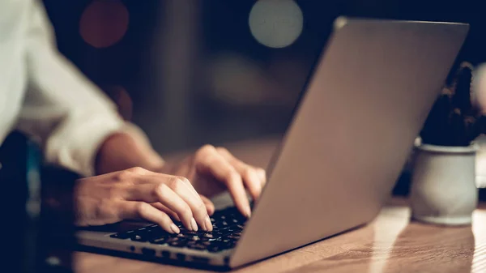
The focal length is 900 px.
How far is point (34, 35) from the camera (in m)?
1.539
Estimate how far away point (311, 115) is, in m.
0.782
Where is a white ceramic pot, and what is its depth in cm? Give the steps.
Position in the image: (444, 185)
Opposite edges: (442, 223), (445, 147)
Size in pixels = √((445 − 442)² + (223 − 147)²) = 76 px
True size ≈ 8.8 cm
Depth = focal length × true size ÷ size in pixels = 900 × 8.8 ÷ 76 = 104.2 cm
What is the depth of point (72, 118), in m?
1.449
